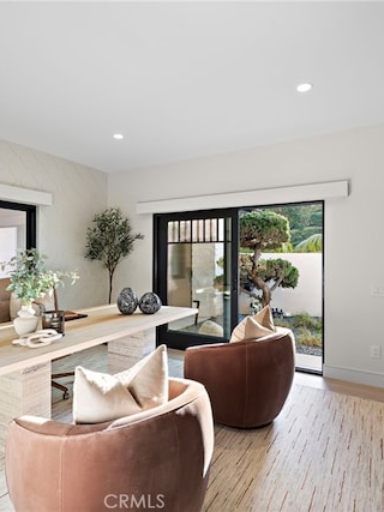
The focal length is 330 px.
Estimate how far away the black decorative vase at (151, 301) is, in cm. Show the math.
Endpoints: (138, 303), (162, 303)
Physical size ≈ 21.8 cm
Apparent size = 162 - 138 = 24 px
Depth = focal length · physical size / apparent size = 330 · 21.8 / 24 = 299.8 cm
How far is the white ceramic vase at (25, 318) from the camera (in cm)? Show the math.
Endpoints: (24, 305), (24, 336)
Physical size ≈ 20.2 cm
Apparent size = 336 - 305 = 31 px
Depth = focal length · physical size / apparent size = 330 · 20.2 / 31 = 215.0 cm
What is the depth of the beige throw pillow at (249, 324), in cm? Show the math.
Endpoints: (229, 340), (273, 318)
Physical size ≈ 34.7 cm
Apparent size = √((273 - 229)² + (340 - 318)²) = 49 px
Depth = focal length · physical size / apparent size = 330 · 34.7 / 49 = 233.7 cm
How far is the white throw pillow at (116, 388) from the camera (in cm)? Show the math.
Endpoints: (72, 400), (168, 375)
Physical size ≈ 38.0 cm
Apparent size = √((168 - 72)² + (400 - 375)²) = 99 px
Depth = focal length · physical size / apparent size = 330 · 38.0 / 99 = 126.7 cm
